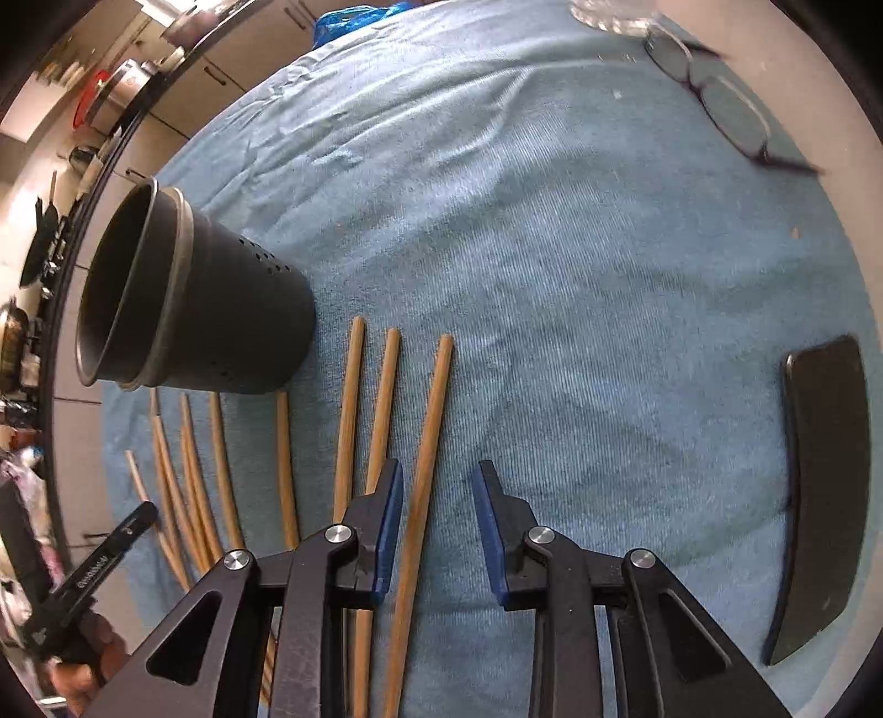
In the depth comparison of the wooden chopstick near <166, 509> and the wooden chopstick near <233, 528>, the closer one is the wooden chopstick near <233, 528>.
